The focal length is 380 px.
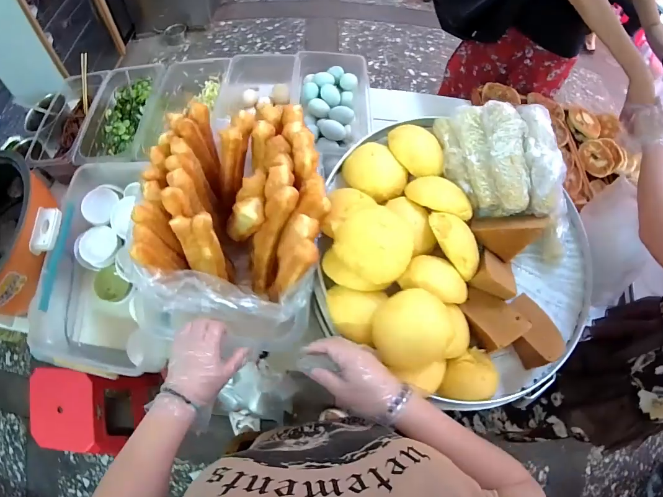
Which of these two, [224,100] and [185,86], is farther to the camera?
[185,86]

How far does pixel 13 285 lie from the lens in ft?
1.88

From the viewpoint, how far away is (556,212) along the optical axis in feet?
1.96

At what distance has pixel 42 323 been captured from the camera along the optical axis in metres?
0.61

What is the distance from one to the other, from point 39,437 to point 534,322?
135.9cm

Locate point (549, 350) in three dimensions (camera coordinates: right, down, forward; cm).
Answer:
(33.5, 15.1, 49.9)

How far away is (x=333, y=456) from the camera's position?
30.8cm

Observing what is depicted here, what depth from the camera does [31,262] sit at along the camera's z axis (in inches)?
24.13

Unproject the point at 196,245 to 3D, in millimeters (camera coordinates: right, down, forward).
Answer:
(-214, -6, 578)

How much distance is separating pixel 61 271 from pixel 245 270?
422mm

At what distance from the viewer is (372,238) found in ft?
1.66

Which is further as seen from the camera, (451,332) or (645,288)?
(645,288)

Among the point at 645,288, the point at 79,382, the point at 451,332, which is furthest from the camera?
the point at 79,382

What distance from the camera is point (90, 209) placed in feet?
2.39

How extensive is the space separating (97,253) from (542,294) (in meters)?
0.92

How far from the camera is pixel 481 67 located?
1.06 meters

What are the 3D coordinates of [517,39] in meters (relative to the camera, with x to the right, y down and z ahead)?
(0.557, -0.613, 0.901)

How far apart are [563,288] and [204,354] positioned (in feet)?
2.06

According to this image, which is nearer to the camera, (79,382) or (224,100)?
(224,100)

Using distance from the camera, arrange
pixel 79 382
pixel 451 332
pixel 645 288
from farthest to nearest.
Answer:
pixel 79 382
pixel 645 288
pixel 451 332

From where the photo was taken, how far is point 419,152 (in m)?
0.63

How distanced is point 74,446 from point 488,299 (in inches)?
47.52

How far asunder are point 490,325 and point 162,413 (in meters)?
0.47
